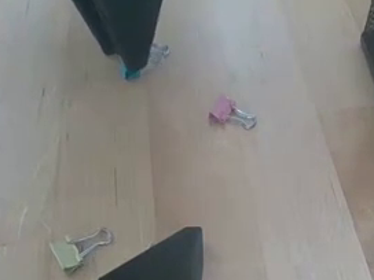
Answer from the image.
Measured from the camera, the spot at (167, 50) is 11.5 in away.
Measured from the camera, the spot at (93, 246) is 8.3 in away.
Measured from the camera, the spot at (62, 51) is 11.8 in away.
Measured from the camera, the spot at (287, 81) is 10.5 in away.
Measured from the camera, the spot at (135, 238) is 8.3 in away.
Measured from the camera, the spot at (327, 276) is 7.4 in away.
